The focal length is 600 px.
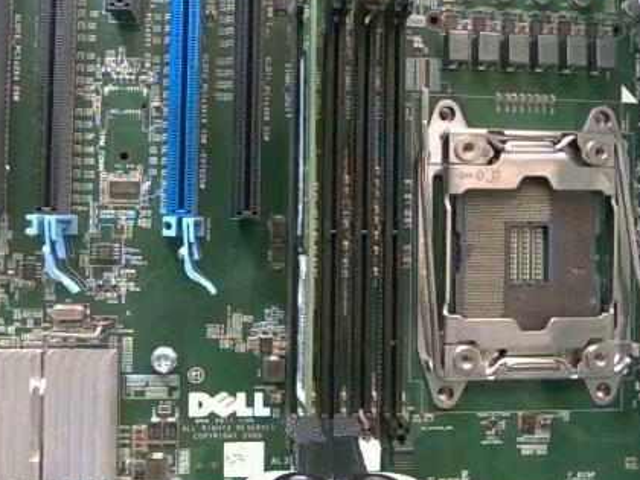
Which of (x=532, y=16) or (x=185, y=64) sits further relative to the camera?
(x=532, y=16)

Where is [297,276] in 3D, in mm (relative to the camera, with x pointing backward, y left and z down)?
(-197, 7, 12)

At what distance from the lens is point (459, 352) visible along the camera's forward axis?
0.20m

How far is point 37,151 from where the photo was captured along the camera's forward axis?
0.18 meters

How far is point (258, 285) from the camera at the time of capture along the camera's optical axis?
197mm

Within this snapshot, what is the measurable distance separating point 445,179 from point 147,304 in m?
0.11

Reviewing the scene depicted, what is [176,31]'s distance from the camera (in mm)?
184

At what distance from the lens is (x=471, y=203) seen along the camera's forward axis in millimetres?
203

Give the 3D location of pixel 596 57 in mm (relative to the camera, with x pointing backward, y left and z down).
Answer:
(-206, -95, -63)

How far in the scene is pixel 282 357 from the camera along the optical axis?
199mm

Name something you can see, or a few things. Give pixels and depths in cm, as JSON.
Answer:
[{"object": "empty CPU socket", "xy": [529, 247], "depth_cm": 20.6}, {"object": "stick", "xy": [305, 192], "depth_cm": 19.1}, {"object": "motherboard", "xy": [208, 342], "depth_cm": 19.6}]

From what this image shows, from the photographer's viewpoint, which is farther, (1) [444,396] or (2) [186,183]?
(1) [444,396]

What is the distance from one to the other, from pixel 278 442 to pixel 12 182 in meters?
0.12

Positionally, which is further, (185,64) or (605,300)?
(605,300)

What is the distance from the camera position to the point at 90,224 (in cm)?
19.0

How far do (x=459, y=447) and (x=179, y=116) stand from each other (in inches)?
5.64

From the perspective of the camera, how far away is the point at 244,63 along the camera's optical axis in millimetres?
189
